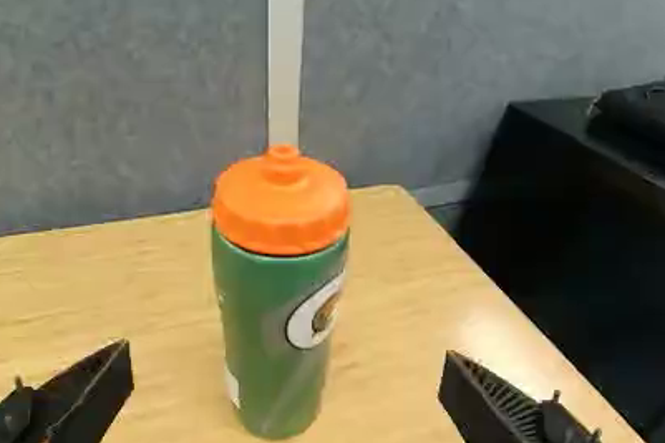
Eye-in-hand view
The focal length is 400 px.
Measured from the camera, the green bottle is 0.182 meters away.
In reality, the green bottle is 0.067 meters wide.
